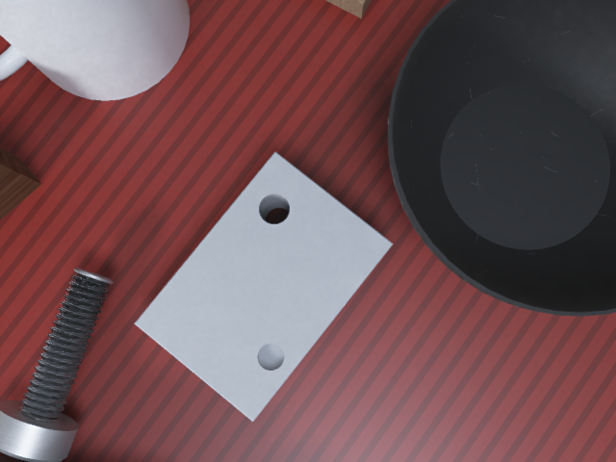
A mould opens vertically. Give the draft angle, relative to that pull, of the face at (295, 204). around 90°
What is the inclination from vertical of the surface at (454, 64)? around 34°
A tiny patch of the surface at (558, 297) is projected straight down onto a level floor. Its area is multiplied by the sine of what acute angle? around 24°
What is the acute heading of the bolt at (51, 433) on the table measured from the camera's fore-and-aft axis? around 24°
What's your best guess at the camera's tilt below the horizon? around 83°
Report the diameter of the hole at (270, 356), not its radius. around 1.2 cm
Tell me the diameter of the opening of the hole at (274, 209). around 1.4 cm
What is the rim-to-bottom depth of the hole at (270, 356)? around 0.4 cm
